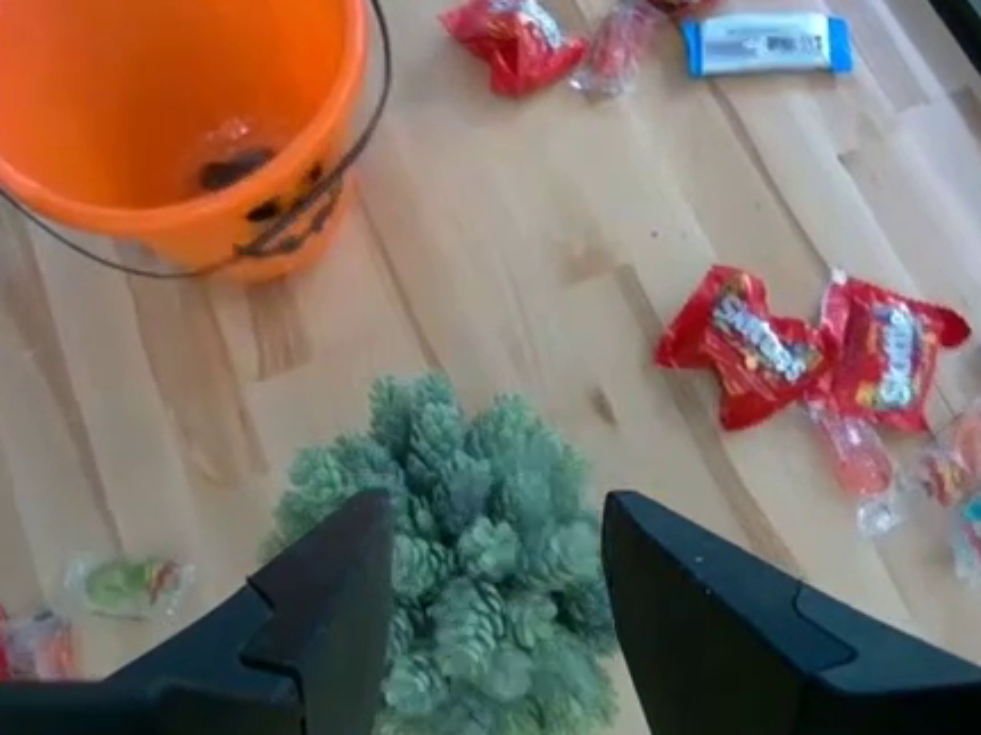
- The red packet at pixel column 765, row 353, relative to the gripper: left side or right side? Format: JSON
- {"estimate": "right"}
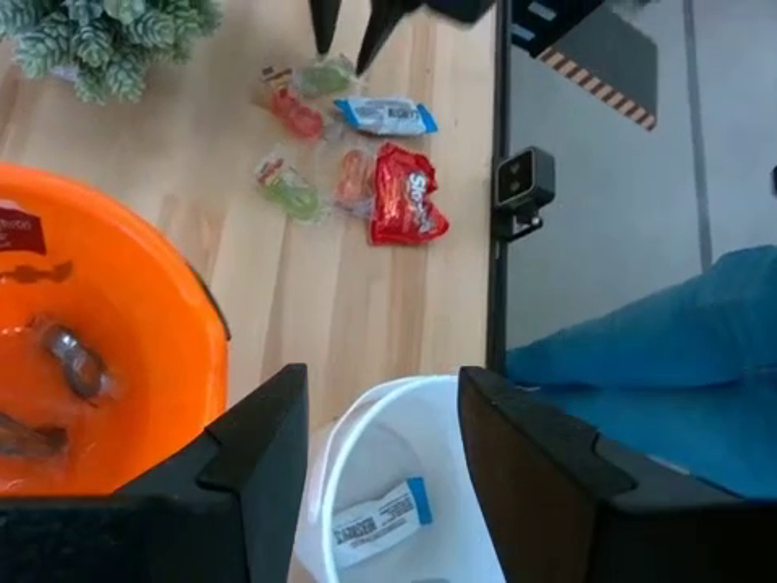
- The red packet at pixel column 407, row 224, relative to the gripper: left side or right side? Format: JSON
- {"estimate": "right"}
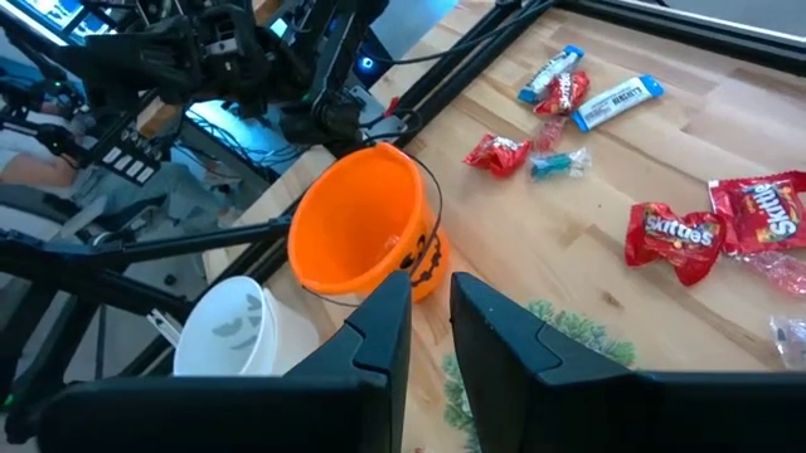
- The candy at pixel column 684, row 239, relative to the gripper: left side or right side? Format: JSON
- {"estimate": "right"}
